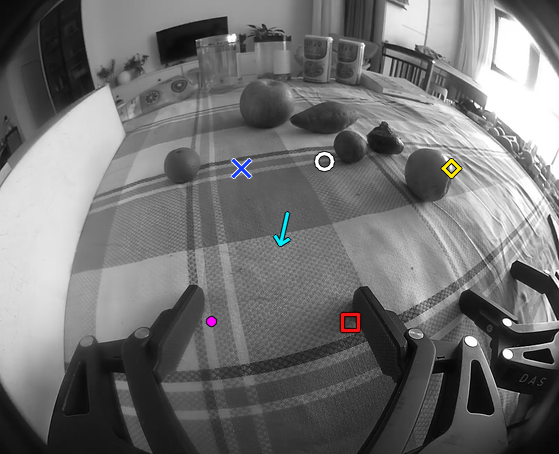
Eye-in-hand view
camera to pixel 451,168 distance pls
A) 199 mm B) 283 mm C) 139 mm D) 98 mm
C)
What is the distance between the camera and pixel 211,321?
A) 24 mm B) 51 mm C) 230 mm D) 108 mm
D)
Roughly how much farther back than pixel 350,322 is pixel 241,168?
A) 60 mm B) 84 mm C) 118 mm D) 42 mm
B)
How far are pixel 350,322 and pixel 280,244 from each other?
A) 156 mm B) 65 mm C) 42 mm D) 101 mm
B)
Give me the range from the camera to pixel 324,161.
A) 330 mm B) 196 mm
B)
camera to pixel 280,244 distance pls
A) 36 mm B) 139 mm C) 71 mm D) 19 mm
B)
